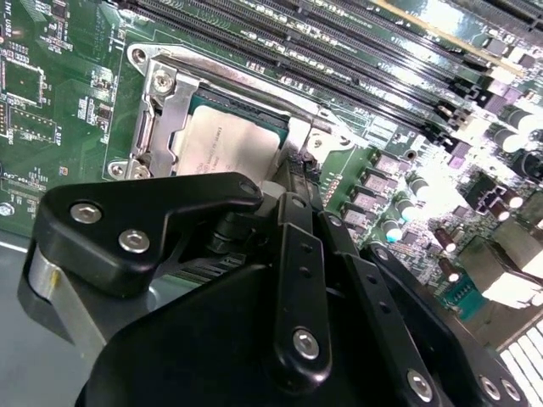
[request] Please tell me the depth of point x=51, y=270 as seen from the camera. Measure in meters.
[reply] 0.072 meters.
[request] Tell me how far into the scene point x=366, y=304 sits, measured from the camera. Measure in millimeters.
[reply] 81 millimeters.
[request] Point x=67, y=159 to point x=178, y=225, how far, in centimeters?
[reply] 10.5 centimeters.
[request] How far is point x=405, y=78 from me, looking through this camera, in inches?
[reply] 5.3 inches.
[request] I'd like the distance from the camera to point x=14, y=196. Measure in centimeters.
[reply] 17.3 centimeters.
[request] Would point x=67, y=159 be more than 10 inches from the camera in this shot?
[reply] No.
